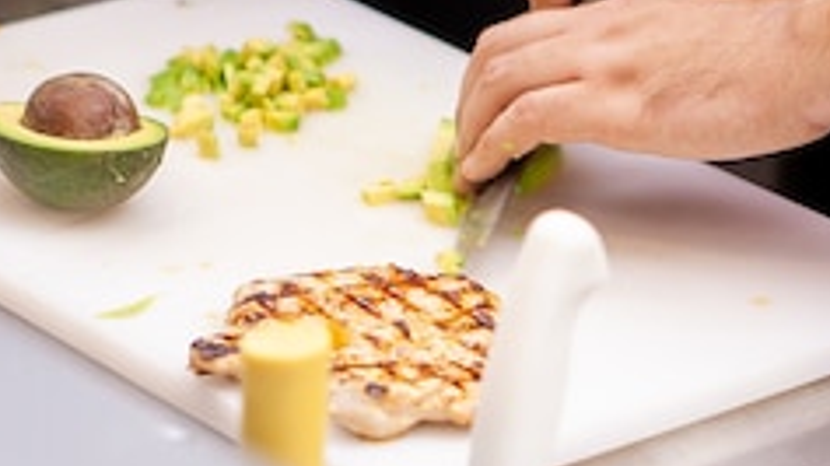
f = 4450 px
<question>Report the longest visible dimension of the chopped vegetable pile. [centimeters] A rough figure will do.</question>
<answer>roughly 12 cm</answer>
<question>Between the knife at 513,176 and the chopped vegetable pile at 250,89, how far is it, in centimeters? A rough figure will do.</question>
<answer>roughly 20 cm</answer>
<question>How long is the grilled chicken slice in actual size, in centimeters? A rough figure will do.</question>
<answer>roughly 14 cm</answer>
